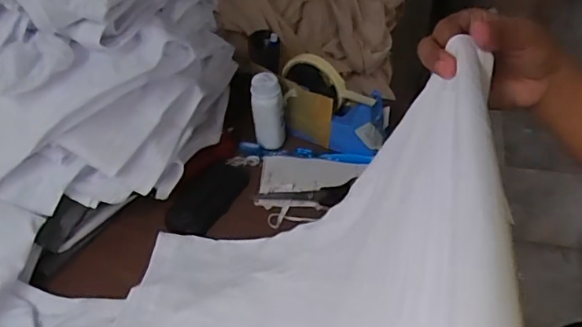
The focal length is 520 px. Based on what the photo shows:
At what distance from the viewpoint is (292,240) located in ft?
1.737

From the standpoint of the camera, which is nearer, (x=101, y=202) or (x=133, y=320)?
(x=133, y=320)

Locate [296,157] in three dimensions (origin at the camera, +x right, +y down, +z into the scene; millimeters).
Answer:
(8, -8, 671)

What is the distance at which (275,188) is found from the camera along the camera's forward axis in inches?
25.02

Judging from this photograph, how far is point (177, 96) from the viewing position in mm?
552

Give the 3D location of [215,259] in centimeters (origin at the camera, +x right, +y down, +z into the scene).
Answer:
(-8.3, 10.5, 56.6)

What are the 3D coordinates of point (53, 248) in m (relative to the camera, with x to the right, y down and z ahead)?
(-0.255, 0.091, 0.558)

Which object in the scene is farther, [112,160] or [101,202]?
[101,202]

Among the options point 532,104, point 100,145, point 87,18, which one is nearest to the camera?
point 532,104

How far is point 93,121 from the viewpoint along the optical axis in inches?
19.66

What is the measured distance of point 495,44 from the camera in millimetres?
360

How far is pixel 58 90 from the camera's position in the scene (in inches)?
18.93

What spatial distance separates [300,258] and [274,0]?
380mm

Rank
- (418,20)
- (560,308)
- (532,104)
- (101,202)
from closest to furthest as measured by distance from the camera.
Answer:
(532,104) < (101,202) < (560,308) < (418,20)

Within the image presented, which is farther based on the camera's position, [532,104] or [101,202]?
[101,202]

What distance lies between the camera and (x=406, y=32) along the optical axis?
65.41 inches

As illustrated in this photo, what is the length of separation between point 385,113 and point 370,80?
19.7cm

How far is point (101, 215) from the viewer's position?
574 mm

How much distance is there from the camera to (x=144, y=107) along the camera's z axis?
52.3cm

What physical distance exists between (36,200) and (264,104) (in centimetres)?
27.3

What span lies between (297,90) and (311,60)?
41mm

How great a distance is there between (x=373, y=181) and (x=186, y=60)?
0.773 feet

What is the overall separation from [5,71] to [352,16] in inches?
19.69
